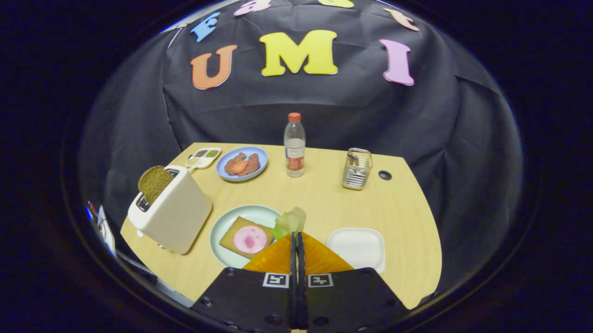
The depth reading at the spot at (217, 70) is fifty-two centimetres.
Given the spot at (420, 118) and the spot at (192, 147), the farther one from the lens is the spot at (192, 147).
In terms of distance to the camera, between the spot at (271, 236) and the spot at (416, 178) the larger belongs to the spot at (416, 178).
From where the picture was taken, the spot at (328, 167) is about fifty-six centimetres away.
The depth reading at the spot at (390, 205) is thirty-nine centimetres.
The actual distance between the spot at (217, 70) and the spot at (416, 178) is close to one hundred thirty-eight centimetres.
